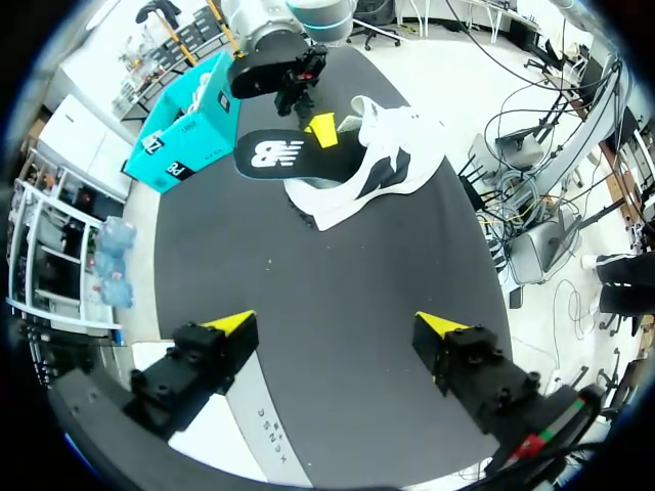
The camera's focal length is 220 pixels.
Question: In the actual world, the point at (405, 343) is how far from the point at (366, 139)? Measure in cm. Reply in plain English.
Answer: I get 28.2cm.

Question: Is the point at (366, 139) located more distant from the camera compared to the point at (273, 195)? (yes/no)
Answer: no

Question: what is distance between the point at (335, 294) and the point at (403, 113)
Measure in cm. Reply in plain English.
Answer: Roughly 28.8cm in a straight line.

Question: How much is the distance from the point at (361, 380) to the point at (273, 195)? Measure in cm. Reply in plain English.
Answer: 34.5cm

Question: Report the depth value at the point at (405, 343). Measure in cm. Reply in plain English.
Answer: About 27.3cm from the camera.

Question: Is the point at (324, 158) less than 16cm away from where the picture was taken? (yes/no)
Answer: no

